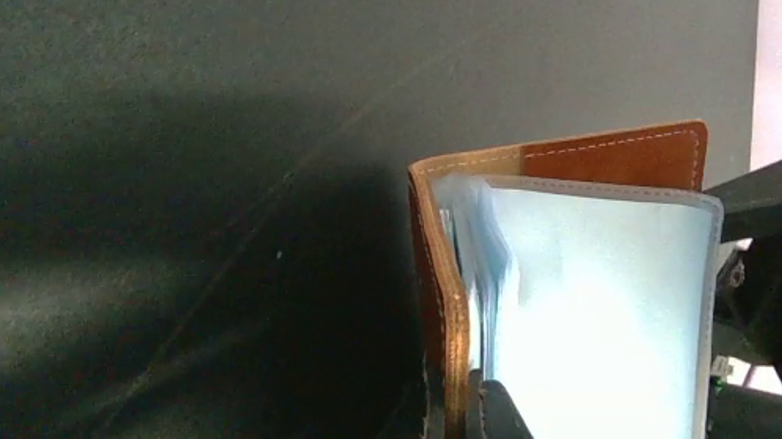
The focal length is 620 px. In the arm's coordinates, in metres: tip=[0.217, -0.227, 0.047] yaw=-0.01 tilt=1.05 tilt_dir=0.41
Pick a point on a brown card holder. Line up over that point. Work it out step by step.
Brown card holder: pixel (654, 156)
Where the gripper would land: (272, 360)
Gap right in the picture ~ 0.082 m
Gap up in the picture ~ 0.039 m
Picture right, in the arm's axes = (cos(yaw), sin(yaw)) = (cos(-0.01), sin(-0.01)) = (1.000, -0.010)
Picture up, in the arm's axes = (-sin(yaw), cos(yaw)) = (0.010, 1.000)
Move = gap right * picture right + gap up * picture up = 0.082 * (1.000, -0.010) + 0.039 * (0.010, 1.000) = (0.082, 0.038) m
Target = tip + move = (0.217, -0.227) + (0.082, 0.038) = (0.299, -0.189) m
Distance to move = sqrt(0.082**2 + 0.038**2) = 0.090 m
Lined up to begin with (within 0.02 m)? 0.090 >= 0.02, so no
